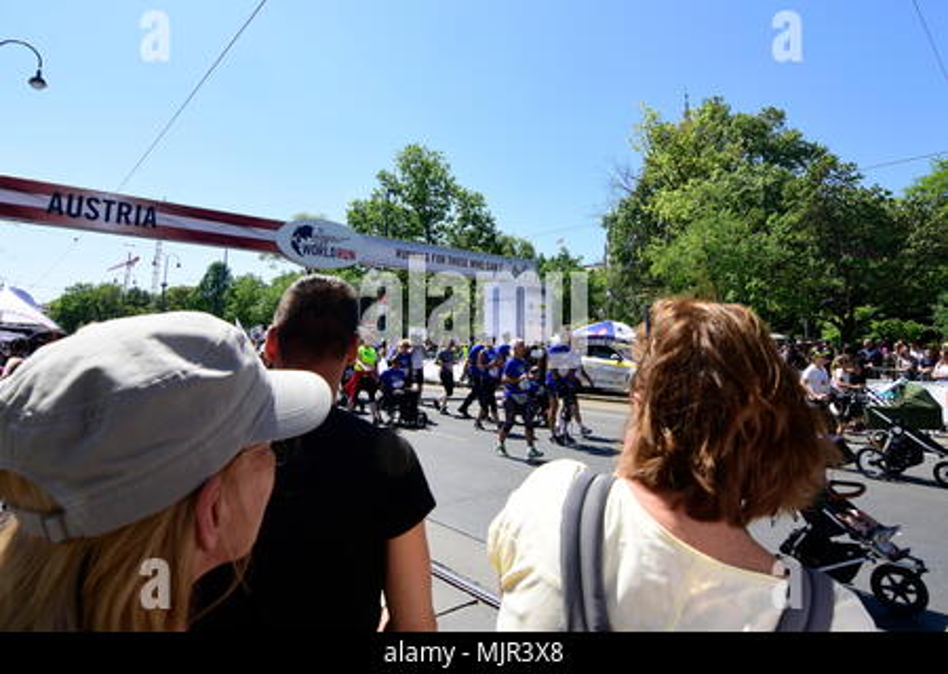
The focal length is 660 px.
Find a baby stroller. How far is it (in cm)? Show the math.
Position in the image: (858, 548)
Endpoints: (803, 510), (927, 601)
Apparent size = sqrt((927 - 803)^2 + (601 - 510)^2) = 154 px
Physical size ≈ 83.1 cm
Distance = focal length * physical size / apparent size = 660 * 83.1 / 154 = 356.1 cm
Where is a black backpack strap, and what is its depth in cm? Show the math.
Position in the image: (584, 552)
Endpoints: (582, 630), (586, 470)
Apparent size = sqrt((586 - 582)^2 + (630 - 470)^2) = 160 px
Physical size ≈ 32.2 cm
Distance = focal length * physical size / apparent size = 660 * 32.2 / 160 = 132.8 cm
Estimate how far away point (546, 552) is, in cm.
136.2
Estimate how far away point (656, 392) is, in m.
1.519
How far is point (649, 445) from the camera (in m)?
1.509
